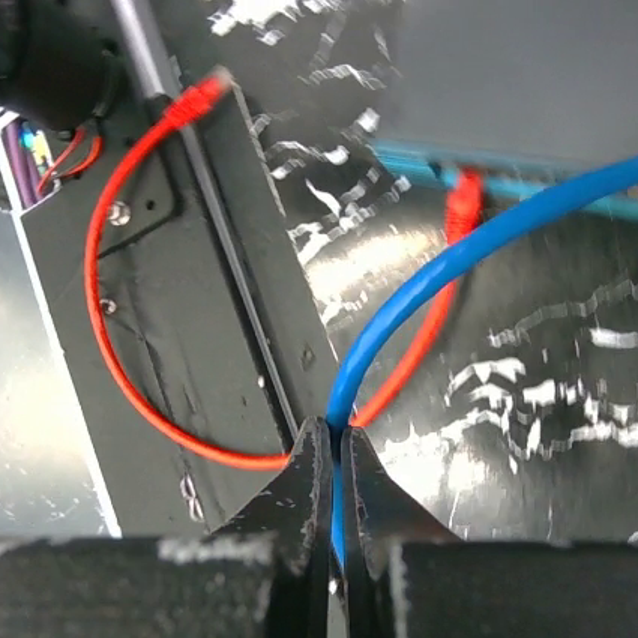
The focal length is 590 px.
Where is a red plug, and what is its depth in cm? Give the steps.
Location: (200, 98)
Edge pixels: (172, 123), (229, 72)
Span in the image = √((229 − 172)² + (123 − 72)²) = 76 px
Physical span ≈ 4.2 cm
Distance from the camera = focal length × physical span ÷ span in the image = 590 × 4.2 ÷ 76 = 32.6 cm
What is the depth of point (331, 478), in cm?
10.4
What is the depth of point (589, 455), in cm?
26.3
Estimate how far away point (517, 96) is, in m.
0.229
